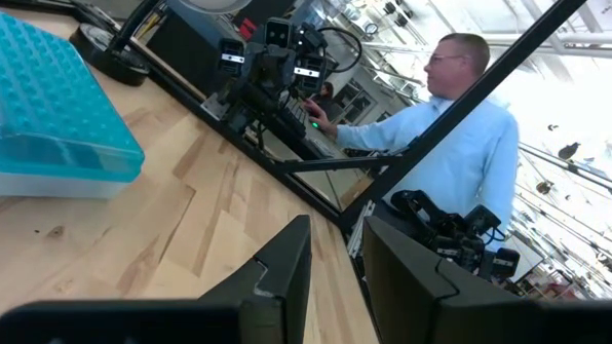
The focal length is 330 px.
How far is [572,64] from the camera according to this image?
2.905 m

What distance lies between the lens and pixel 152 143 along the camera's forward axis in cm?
34.1

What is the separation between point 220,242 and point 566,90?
3740 mm

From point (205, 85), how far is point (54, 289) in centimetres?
46.9

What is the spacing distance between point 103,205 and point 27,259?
66 millimetres

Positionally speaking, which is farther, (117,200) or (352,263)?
(352,263)

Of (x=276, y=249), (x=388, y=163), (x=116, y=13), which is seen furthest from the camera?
(x=388, y=163)

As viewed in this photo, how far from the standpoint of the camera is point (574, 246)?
291.7 cm

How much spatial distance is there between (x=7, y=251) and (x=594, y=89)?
151.11 inches

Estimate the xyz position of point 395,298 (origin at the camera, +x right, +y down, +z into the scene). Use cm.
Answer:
(2.1, 2.9, 7.7)

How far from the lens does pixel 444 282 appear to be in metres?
0.063

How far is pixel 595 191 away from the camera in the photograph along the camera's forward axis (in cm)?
293.4

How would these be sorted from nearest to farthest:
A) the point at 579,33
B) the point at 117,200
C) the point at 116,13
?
the point at 117,200 < the point at 116,13 < the point at 579,33

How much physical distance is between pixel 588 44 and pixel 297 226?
11.887 feet

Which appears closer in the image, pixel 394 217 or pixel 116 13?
pixel 116 13

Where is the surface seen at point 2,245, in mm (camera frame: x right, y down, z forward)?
(-164, 40, 179)

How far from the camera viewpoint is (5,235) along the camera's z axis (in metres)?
0.182

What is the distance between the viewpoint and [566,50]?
9.154ft

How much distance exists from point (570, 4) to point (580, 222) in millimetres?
3226

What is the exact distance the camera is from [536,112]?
3230 mm

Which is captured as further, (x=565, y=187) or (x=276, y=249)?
(x=565, y=187)

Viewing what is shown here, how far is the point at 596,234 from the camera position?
2819 millimetres

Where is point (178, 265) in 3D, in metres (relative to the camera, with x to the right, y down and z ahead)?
(-0.100, 0.073, 0.260)
